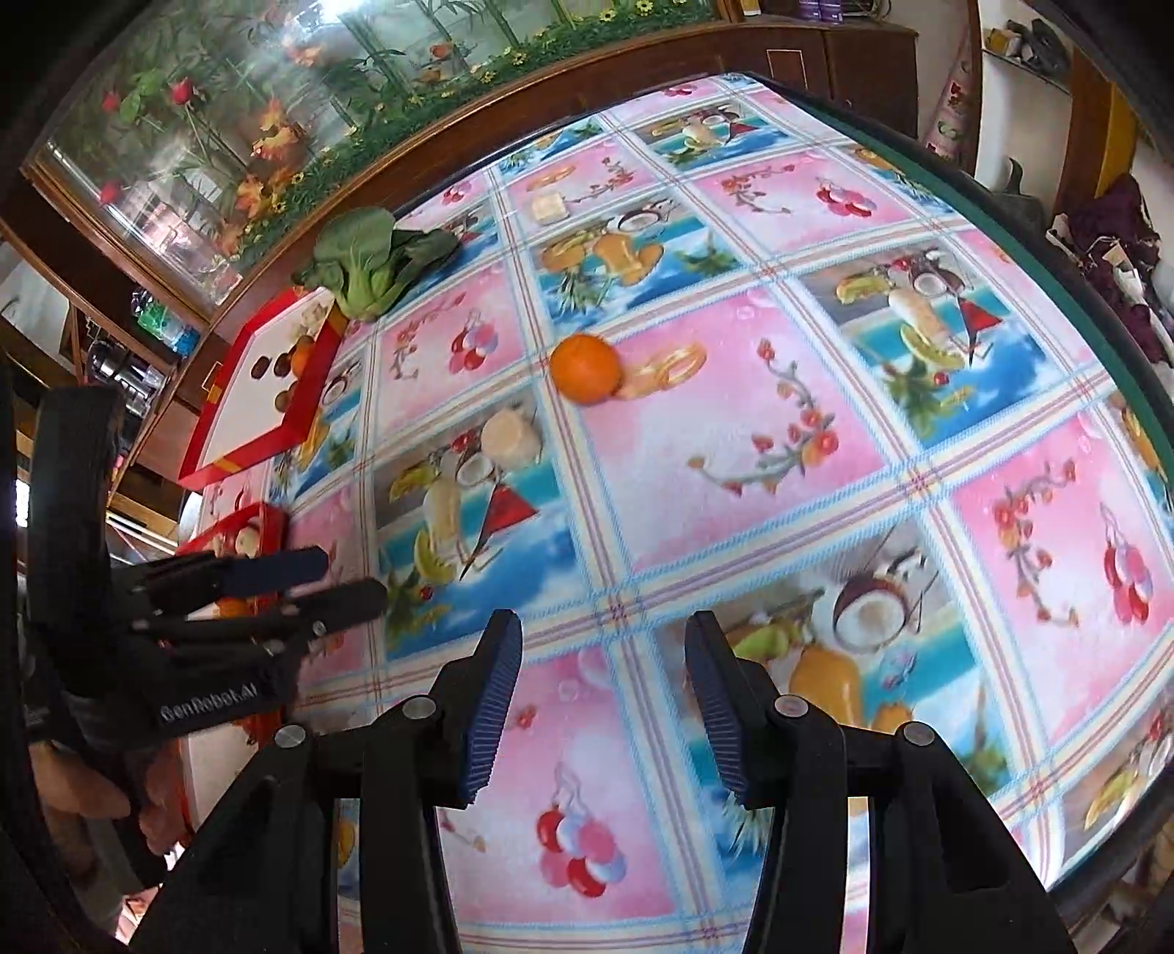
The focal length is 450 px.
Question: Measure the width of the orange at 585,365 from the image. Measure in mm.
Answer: roughly 36 mm

